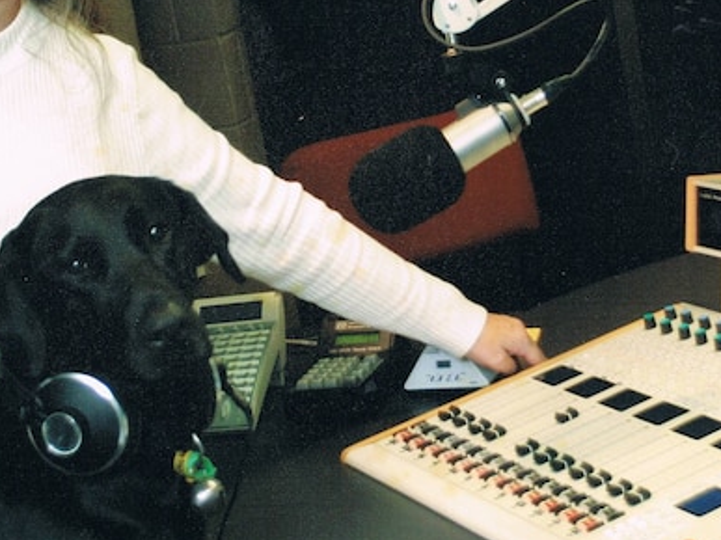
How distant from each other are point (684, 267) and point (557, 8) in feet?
1.49

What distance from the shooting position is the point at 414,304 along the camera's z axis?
1746 millimetres

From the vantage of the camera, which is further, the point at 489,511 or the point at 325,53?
the point at 325,53

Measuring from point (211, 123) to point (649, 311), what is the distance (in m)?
0.67

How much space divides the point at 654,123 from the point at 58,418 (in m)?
1.30

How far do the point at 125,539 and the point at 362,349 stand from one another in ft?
1.80

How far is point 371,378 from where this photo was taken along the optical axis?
174cm

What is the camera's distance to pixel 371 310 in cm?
175

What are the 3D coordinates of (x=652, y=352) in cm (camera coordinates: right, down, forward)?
(37, 11, 169)

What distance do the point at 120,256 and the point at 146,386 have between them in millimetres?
134

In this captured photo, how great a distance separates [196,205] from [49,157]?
0.54 feet

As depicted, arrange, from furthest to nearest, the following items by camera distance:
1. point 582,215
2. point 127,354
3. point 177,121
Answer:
point 582,215 → point 177,121 → point 127,354

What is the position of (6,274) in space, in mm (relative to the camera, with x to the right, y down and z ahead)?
(-338, 4, 1296)

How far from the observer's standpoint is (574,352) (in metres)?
1.73

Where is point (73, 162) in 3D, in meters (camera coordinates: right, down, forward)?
(-0.29, -0.11, 1.37)

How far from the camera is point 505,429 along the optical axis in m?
1.56

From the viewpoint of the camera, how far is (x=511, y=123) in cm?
150

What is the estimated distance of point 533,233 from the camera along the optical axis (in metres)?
2.13

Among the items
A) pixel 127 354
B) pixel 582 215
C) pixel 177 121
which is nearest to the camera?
pixel 127 354

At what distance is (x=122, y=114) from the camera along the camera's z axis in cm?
147

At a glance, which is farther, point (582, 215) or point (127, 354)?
point (582, 215)

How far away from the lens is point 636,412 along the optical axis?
1.53 m
